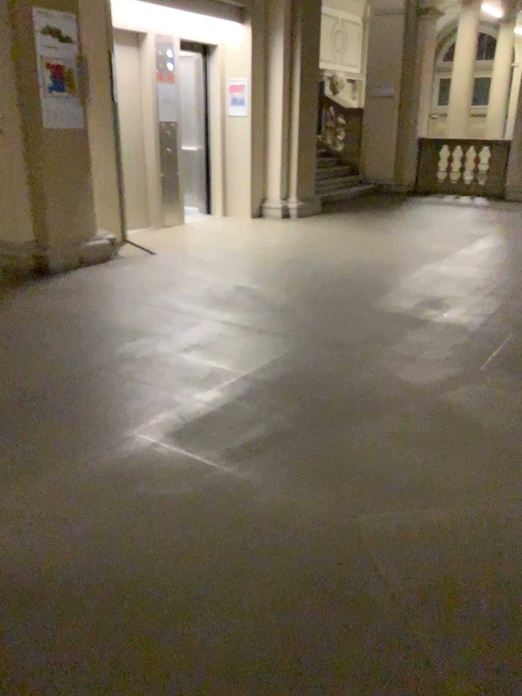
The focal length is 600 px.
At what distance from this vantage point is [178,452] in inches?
95.0

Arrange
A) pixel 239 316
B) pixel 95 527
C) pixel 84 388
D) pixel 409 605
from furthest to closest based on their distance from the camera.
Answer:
1. pixel 239 316
2. pixel 84 388
3. pixel 95 527
4. pixel 409 605

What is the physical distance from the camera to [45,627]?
1.57 meters

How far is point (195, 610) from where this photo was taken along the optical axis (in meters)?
1.64

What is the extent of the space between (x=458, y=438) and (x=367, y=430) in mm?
385

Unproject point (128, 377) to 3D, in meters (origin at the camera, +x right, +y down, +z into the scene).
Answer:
(-0.68, 0.15, 3.09)

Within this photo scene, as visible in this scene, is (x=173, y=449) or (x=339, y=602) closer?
(x=339, y=602)

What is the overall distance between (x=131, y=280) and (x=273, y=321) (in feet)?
5.19

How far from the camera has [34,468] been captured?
2282 mm

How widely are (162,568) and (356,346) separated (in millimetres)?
2062

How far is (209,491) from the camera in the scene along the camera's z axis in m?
2.16

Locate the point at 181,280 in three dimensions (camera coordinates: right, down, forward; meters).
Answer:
(-0.66, -0.56, 4.96)

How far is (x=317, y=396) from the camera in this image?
290 centimetres

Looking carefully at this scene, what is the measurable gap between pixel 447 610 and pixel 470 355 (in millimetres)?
2037

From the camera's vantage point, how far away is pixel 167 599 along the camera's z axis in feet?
5.48

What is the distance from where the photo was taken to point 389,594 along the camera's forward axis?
1.70 meters

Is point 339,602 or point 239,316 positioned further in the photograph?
point 239,316

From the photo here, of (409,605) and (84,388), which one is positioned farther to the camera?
(84,388)

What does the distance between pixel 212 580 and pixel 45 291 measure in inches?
138

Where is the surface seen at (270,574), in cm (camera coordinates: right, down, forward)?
(3, 67, 177)

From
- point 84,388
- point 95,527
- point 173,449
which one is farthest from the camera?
point 84,388

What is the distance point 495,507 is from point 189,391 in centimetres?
149

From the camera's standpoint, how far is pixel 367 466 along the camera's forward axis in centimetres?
233
